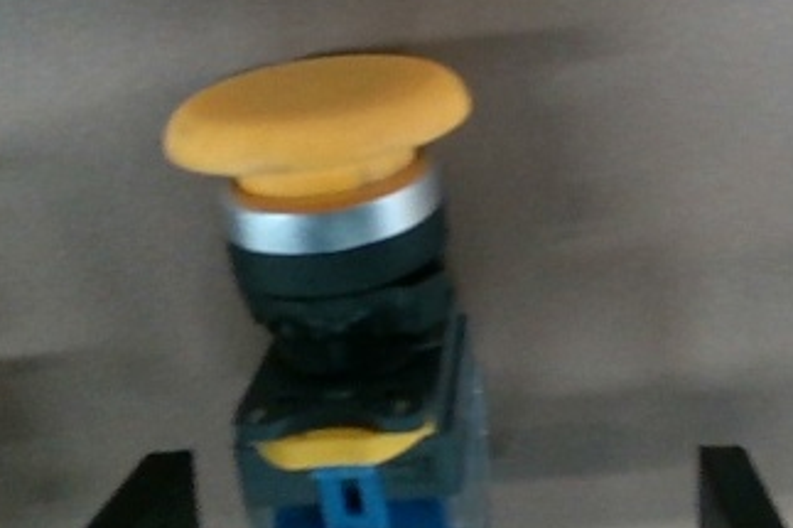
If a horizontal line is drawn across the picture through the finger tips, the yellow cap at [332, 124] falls above it.
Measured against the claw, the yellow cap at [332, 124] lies left.
